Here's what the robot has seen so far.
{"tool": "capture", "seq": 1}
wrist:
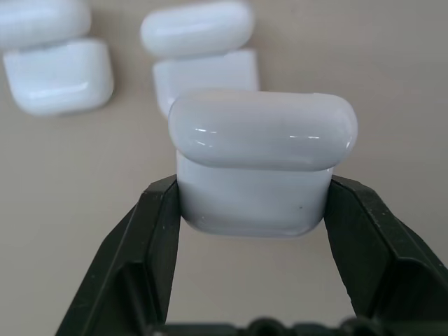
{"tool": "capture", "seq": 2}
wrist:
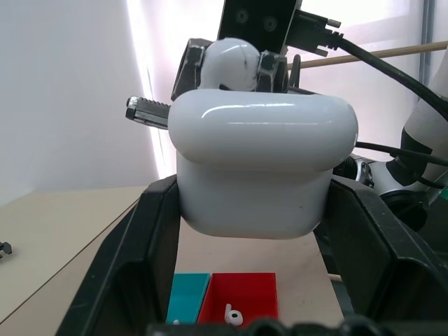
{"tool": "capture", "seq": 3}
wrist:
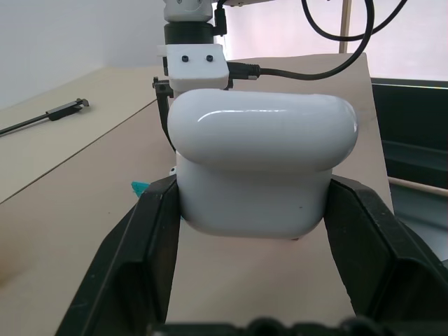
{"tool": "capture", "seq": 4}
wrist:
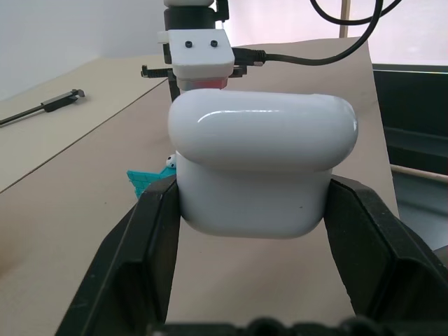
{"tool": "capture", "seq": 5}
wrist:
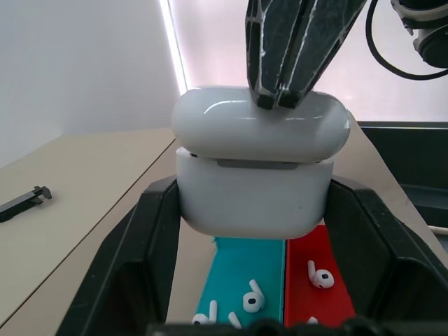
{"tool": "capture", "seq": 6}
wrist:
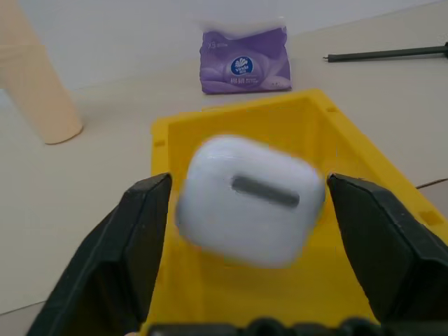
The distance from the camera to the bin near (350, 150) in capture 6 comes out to 14.1 centimetres.
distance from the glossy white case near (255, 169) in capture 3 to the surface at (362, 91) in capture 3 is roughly 42.0 centimetres
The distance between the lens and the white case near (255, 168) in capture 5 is 8.3 centimetres.
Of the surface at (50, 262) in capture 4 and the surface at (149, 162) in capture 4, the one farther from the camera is the surface at (149, 162) in capture 4.
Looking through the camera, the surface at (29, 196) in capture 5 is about 41.4 centimetres away.
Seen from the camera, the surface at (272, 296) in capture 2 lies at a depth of 29.4 centimetres.
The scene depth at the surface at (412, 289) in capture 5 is 6.0 centimetres.
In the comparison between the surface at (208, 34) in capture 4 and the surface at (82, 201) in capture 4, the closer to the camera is the surface at (208, 34) in capture 4.
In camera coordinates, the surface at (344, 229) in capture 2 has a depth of 7.9 centimetres.
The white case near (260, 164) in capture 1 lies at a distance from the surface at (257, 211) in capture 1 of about 1.8 centimetres.
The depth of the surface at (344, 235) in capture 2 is 7.8 centimetres.
